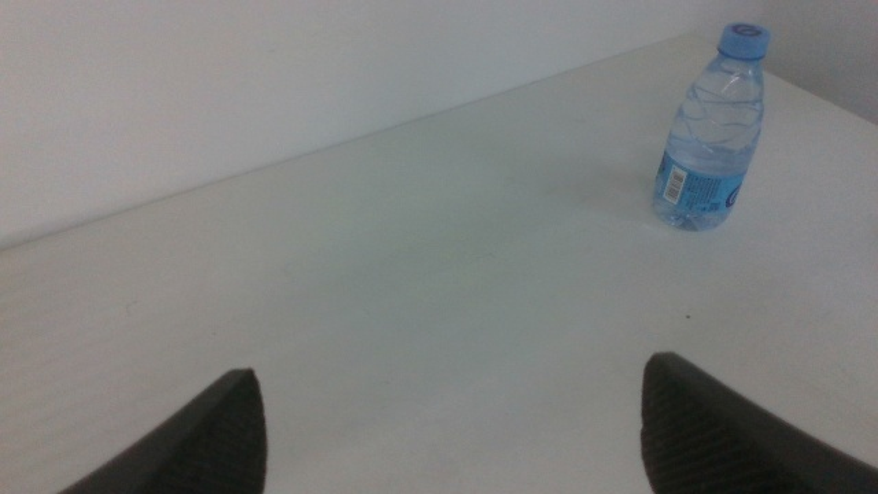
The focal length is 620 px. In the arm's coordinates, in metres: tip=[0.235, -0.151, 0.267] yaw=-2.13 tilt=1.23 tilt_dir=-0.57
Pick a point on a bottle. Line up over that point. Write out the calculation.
Bottle: at (711, 131)
Going straight down, the gripper lands: below the picture
Gap right in the picture ≈ 0.204 m
Gap up in the picture ≈ 0.338 m
Picture right, in the arm's axes = (cos(yaw), sin(yaw)) = (cos(-2.13), sin(-2.13)) = (-0.531, -0.848)
Picture up, in the arm's axes = (-sin(yaw), cos(yaw)) = (0.848, -0.531)
Move = gap right × picture right + gap up × picture up = 0.204 × (-0.531, -0.848) + 0.338 × (0.848, -0.531) = (0.178, -0.352) m
Goal = tip + move = (0.235, -0.151) + (0.178, -0.352) = (0.413, -0.503) m
Distance to move = √(0.178² + (-0.352)²) = 0.394 m
Lined up before moving (within 0.02 m)? 0.394 ≥ 0.02, so no
